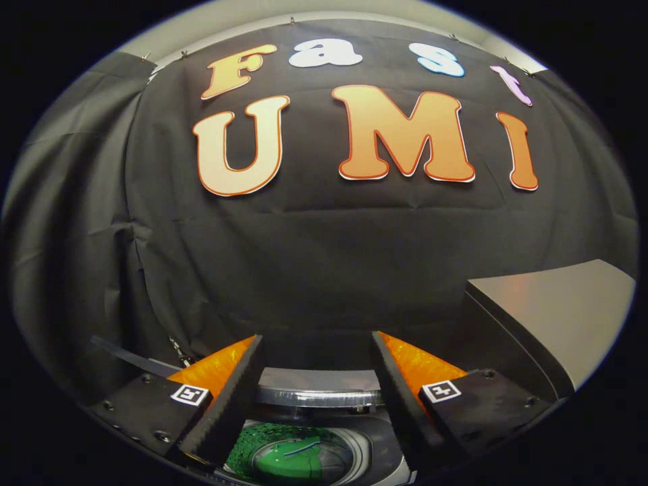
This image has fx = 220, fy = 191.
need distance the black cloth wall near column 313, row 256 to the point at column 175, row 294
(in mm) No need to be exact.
503 mm

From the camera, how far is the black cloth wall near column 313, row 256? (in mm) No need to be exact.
543 mm

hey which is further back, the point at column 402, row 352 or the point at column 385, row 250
the point at column 385, row 250

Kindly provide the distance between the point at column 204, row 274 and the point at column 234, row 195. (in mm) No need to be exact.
301 mm

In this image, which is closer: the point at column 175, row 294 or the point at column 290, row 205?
the point at column 290, row 205

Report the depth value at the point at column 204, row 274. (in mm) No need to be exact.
614 mm

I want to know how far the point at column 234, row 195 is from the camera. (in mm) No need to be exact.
539 mm

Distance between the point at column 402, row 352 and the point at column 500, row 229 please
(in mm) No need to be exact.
568 mm

